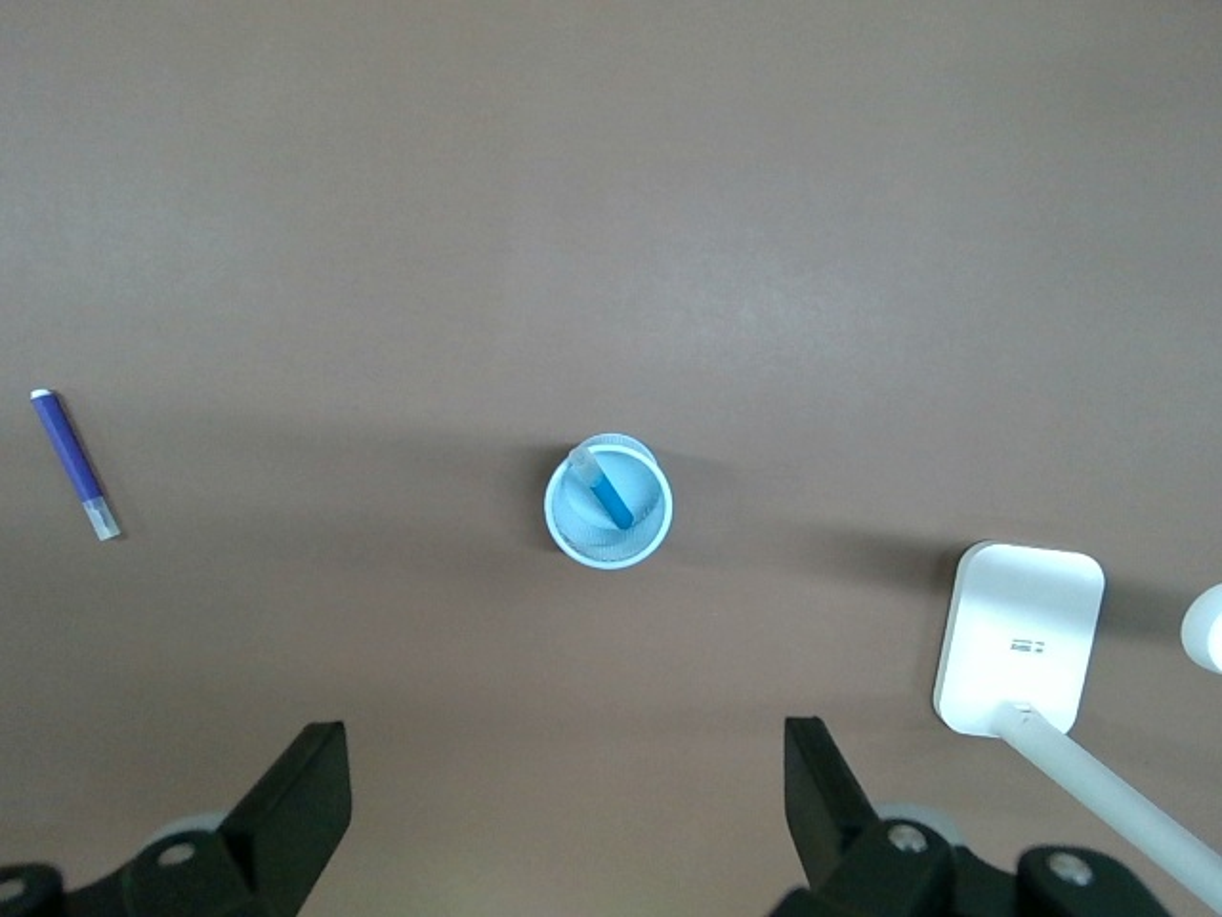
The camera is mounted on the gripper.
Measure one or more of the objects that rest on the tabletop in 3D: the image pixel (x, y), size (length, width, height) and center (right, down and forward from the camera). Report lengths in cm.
- light blue pen holder: [573, 516], [9.5, 8.8, 9.0], [0.0, 3.1, 56.7] cm

